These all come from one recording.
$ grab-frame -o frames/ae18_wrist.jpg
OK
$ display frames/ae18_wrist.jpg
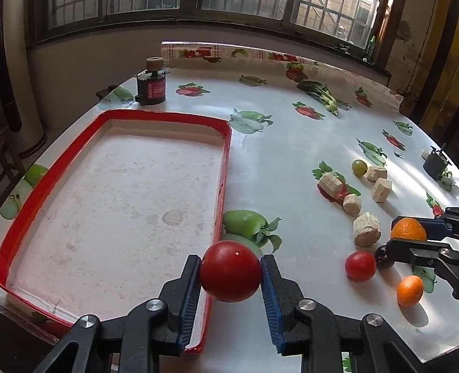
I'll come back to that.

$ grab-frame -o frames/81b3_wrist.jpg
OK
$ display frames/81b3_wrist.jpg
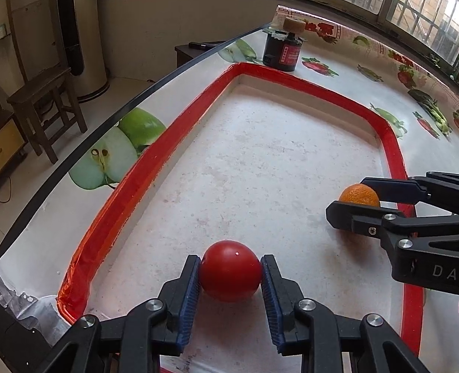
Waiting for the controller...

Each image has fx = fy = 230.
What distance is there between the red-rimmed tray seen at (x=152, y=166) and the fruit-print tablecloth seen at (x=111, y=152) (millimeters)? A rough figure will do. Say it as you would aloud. forty-three millimetres
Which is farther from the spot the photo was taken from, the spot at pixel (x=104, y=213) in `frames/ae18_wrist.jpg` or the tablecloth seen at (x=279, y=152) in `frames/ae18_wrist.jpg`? the tablecloth seen at (x=279, y=152) in `frames/ae18_wrist.jpg`
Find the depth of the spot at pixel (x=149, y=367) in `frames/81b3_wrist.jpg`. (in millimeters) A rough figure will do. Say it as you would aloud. forty-seven millimetres
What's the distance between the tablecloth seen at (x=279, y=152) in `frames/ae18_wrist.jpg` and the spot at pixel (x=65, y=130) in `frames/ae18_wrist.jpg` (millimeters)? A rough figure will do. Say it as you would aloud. two thousand eighty millimetres
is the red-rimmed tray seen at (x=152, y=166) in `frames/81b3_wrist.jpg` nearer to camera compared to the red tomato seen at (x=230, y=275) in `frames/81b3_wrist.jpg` no
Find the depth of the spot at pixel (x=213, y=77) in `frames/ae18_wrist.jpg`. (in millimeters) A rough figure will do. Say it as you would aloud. five hundred seventy-nine millimetres
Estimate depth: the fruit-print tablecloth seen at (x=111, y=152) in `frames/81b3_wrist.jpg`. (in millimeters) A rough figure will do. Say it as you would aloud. one hundred sixty millimetres
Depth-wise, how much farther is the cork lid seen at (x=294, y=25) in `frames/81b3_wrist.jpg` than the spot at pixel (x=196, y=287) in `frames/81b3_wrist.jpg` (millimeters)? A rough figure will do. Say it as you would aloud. one hundred seventy-five millimetres
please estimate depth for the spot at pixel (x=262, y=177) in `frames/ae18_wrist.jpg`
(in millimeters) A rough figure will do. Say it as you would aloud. two hundred ninety-four millimetres
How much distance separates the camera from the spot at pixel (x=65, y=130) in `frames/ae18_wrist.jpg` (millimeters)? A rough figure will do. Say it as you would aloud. one thousand six hundred thirty-eight millimetres
